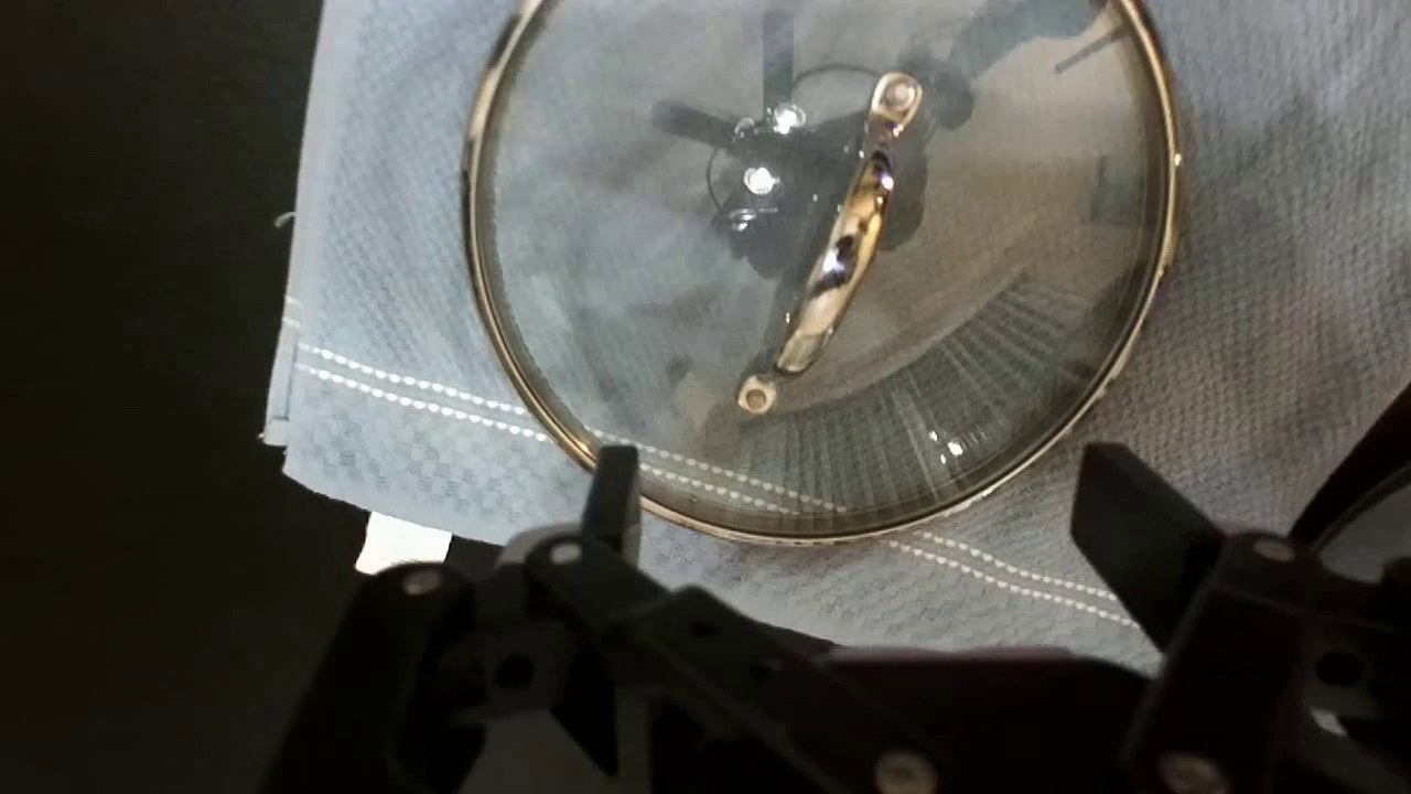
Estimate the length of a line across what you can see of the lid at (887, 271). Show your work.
Physical size ≈ 25.1 cm
Edge pixels: (472, 271), (1160, 271)
Size in pixels = 1160 - 472 = 688 px
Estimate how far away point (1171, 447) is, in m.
0.322
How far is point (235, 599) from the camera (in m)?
0.371
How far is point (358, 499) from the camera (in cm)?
34.3
